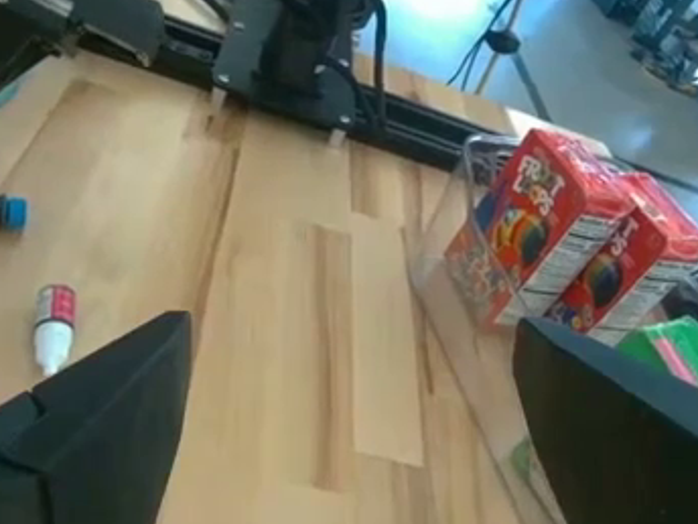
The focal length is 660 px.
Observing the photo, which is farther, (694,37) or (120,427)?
(694,37)

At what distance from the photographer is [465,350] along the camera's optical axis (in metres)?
0.442

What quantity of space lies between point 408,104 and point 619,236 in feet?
0.905

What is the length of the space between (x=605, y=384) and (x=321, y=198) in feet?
1.414

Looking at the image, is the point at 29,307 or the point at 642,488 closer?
the point at 642,488

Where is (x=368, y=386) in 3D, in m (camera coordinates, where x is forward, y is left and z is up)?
(0.392, -0.010, -0.073)

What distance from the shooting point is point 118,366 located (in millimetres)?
81

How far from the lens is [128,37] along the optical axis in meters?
0.243

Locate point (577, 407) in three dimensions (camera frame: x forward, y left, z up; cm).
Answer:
(9.0, -3.0, -1.9)

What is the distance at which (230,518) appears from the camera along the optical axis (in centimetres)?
30.5

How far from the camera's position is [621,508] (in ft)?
0.265

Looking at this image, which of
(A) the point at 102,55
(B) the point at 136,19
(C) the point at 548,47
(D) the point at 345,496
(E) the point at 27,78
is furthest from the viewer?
(C) the point at 548,47

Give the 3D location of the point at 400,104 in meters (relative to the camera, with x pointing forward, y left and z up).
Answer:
(0.621, -0.048, 0.149)

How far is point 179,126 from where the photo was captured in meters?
0.498

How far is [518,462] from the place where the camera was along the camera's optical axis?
1.270 ft

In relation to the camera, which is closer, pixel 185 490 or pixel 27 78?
pixel 185 490

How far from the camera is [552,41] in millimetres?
4026

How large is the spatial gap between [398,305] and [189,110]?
23.0cm

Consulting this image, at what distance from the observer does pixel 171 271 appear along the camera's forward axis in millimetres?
394

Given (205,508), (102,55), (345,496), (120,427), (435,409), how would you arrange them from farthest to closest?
1. (102,55)
2. (435,409)
3. (345,496)
4. (205,508)
5. (120,427)

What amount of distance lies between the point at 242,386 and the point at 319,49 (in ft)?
0.995

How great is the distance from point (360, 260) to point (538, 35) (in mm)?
3947

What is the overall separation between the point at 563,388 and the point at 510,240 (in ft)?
1.177
